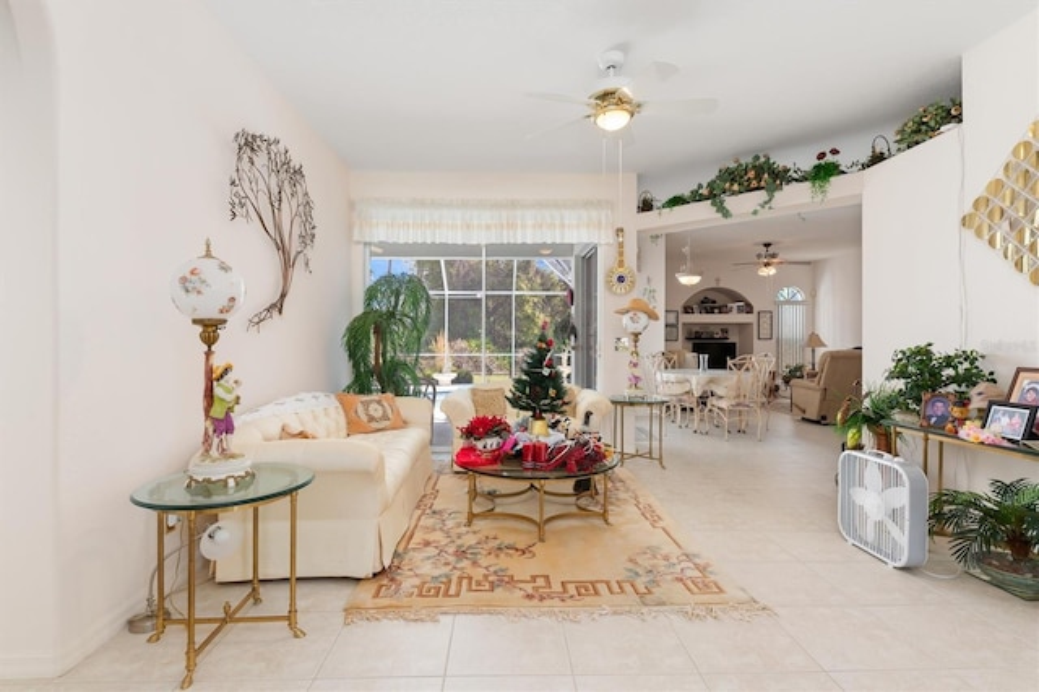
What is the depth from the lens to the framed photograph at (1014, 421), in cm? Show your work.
Edges: (985, 416), (1038, 416)
Physical size across the view ≈ 28.6 cm
Size in pixels = 1038 - 985 = 53 px
Focal length ≈ 530 px
Depth = focal length × physical size / size in pixels = 530 × 28.6 / 53 = 286.0 cm
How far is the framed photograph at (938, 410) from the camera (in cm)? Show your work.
Edges: (937, 392), (937, 429)
Physical size across the view ≈ 22.8 cm
Size in pixels = 429 - 392 = 37 px
Depth = focal length × physical size / size in pixels = 530 × 22.8 / 37 = 326.6 cm
